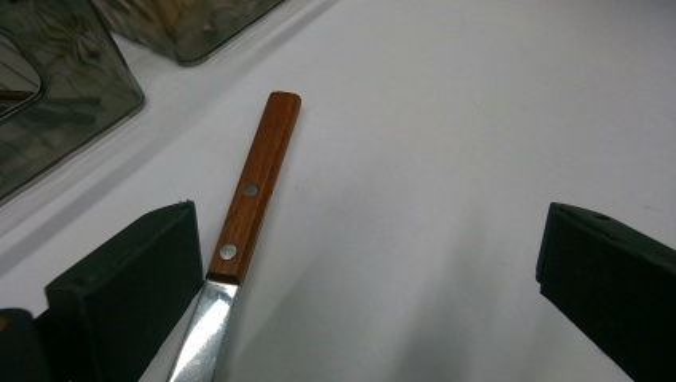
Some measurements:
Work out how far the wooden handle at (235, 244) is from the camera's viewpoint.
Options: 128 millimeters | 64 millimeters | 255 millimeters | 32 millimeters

128 millimeters

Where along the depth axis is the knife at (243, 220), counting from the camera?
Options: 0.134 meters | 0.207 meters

0.134 meters

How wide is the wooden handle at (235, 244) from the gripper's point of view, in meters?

0.013 meters

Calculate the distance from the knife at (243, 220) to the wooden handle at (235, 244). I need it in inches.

0.4 inches

